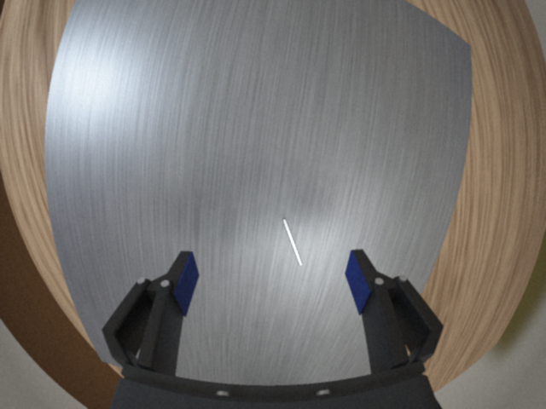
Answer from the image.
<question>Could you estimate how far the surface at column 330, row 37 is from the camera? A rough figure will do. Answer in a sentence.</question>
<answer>It's roughly 5 in from the lens.</answer>
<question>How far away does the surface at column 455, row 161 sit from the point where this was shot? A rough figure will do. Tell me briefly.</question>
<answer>Roughly 7 in.</answer>
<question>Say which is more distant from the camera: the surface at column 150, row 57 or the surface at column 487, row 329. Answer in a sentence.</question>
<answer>The surface at column 487, row 329 is further away.</answer>
